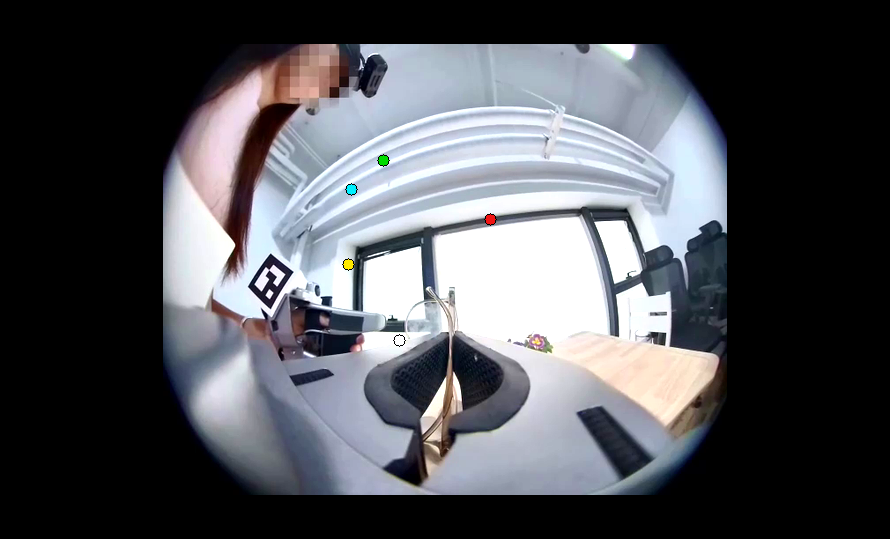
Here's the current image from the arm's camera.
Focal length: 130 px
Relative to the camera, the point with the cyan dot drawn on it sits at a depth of 0.851 meters.
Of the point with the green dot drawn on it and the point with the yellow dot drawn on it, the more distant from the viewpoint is the point with the yellow dot drawn on it.
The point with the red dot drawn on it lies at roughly 1.188 meters from the camera.
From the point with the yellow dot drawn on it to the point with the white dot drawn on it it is 0.975 meters.
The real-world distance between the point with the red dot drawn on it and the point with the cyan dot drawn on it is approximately 1.253 meters.
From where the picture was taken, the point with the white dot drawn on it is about 1.117 meters away.
